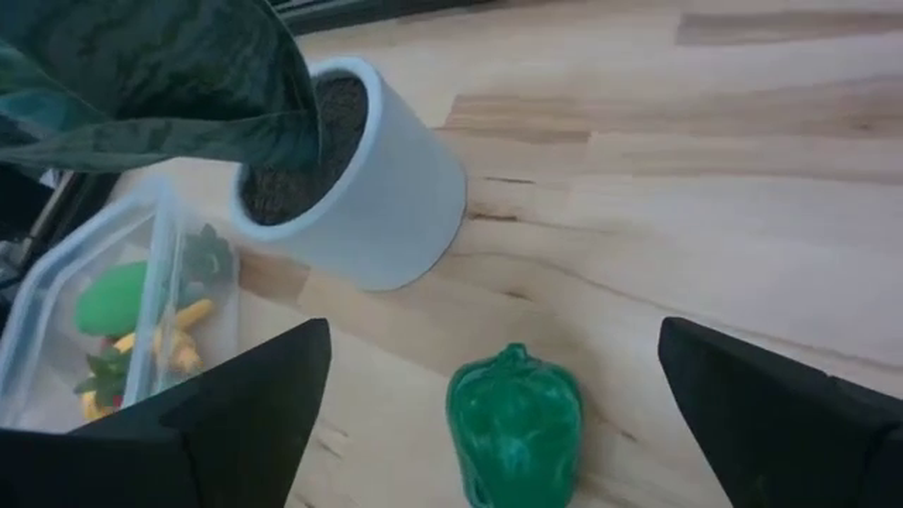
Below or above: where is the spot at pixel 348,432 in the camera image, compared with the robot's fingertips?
In the camera image, the spot at pixel 348,432 is below the robot's fingertips.
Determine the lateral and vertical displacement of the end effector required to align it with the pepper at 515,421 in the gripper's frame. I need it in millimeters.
It's 9 mm right and 43 mm down.
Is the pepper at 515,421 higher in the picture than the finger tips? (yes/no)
No.
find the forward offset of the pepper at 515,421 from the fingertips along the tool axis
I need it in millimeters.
Roughly 21 mm ahead of the tips.
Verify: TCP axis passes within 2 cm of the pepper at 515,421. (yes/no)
No
